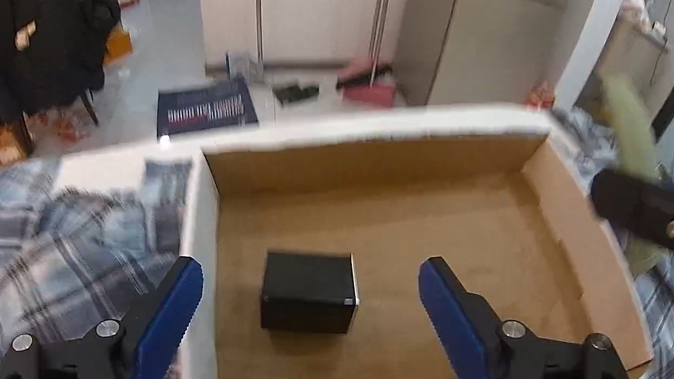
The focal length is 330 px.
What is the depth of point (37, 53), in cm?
80.1
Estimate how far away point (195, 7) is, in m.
2.23
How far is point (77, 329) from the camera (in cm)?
12.6
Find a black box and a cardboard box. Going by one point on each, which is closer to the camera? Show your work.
Black box: at (308, 298), depth ~ 13.1 cm
Cardboard box: at (419, 217), depth ~ 19.6 cm
Compare the depths: 13.1 < 19.6
Closer: black box
